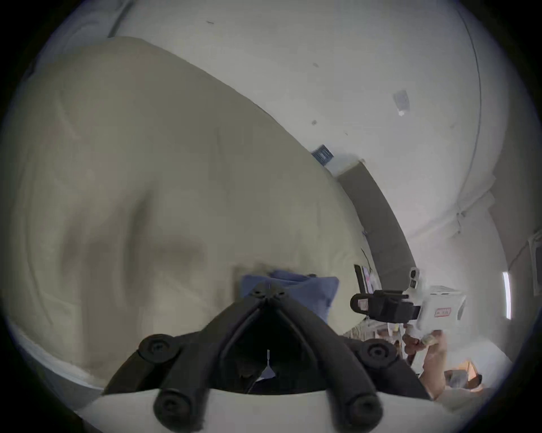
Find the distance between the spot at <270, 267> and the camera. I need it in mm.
That's 298mm.
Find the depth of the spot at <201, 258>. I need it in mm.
The spot at <201, 258> sits about 209mm away.
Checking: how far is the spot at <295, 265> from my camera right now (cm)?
The depth is 36.0cm.
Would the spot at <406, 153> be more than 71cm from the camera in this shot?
yes
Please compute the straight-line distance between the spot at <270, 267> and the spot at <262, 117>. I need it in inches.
32.1in
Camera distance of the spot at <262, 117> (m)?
Its depth is about 0.781m.
